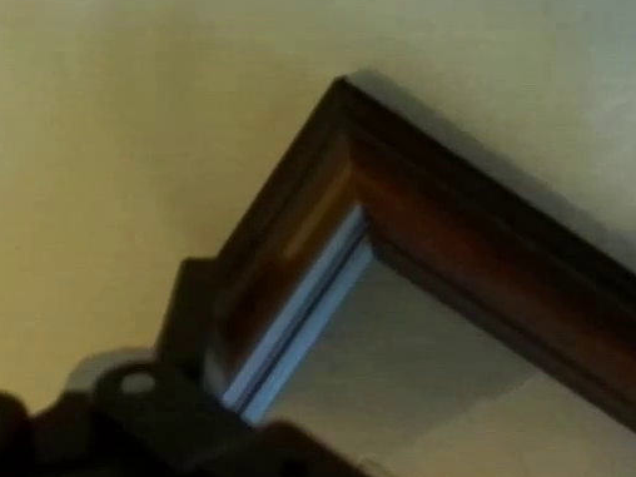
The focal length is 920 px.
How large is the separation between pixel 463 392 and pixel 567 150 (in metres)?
0.053

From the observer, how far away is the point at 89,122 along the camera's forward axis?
182mm

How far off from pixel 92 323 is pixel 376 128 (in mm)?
72

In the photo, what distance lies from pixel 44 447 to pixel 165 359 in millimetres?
19

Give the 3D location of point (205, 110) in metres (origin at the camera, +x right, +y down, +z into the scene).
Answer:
(-0.022, -0.025, 0.180)

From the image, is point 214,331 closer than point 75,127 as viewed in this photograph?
Yes

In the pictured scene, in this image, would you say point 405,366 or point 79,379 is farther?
point 405,366

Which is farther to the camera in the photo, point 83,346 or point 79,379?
point 83,346

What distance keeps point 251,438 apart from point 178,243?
0.096 m

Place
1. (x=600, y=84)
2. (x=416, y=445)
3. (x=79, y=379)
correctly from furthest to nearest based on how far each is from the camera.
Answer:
(x=416, y=445)
(x=600, y=84)
(x=79, y=379)

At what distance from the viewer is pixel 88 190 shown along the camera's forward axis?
7.32 inches

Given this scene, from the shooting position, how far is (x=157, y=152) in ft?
0.600

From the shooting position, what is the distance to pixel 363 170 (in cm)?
17.1

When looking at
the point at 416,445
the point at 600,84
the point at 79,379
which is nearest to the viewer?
the point at 79,379

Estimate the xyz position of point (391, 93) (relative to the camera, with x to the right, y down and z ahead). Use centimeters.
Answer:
(1.4, -2.8, 17.6)

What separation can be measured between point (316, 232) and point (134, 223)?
0.130 ft

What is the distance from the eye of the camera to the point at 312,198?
0.175m

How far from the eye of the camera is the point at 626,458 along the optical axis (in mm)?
191

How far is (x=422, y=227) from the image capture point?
17.1 cm

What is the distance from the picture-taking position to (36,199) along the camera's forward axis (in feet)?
0.614

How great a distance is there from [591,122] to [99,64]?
3.79 inches

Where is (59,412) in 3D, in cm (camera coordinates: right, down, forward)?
(-3.2, 2.2, 11.6)

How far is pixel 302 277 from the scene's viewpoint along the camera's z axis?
174 mm
